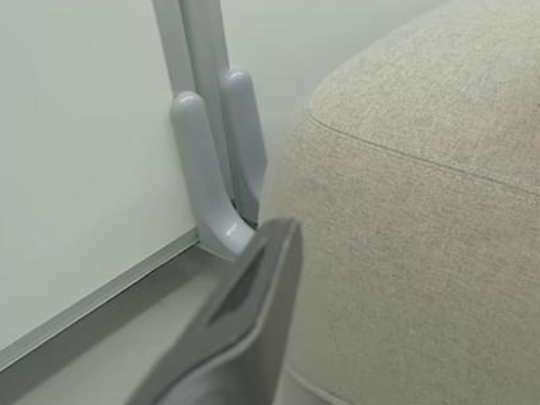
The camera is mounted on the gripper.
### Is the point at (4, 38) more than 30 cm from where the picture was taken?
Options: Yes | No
Yes

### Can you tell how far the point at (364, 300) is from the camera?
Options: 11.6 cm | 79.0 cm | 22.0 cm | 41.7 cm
41.7 cm

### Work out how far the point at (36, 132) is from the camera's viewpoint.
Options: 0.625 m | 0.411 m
0.625 m

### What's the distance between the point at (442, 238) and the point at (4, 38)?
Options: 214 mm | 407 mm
407 mm

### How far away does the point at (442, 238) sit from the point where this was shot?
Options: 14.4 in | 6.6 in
14.4 in

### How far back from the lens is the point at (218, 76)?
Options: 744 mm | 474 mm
744 mm

